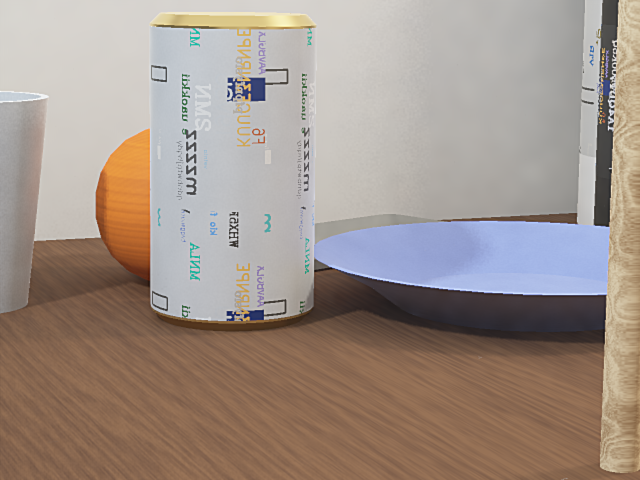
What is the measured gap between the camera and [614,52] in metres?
0.793

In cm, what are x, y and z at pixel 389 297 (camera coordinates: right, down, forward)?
(2.8, 2.3, 66.7)

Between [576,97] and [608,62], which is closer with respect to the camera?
[608,62]

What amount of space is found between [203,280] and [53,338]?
0.061 metres

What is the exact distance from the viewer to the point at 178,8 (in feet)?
2.804

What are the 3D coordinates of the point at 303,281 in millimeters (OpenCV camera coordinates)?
(-7, 16, 647)

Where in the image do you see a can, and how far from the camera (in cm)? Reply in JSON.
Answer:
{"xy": [232, 168], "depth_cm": 62.2}

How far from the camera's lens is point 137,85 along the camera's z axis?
2.797 ft

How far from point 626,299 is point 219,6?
0.454m

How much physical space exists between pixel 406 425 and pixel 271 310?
0.140 m

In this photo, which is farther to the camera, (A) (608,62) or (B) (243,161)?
(A) (608,62)

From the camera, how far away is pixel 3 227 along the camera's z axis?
2.153ft

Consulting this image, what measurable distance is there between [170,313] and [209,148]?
6.9cm

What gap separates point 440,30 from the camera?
0.915 meters

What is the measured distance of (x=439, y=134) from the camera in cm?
92.5

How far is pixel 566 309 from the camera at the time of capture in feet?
2.040

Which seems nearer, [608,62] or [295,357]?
[295,357]

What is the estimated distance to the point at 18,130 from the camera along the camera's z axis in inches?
25.60
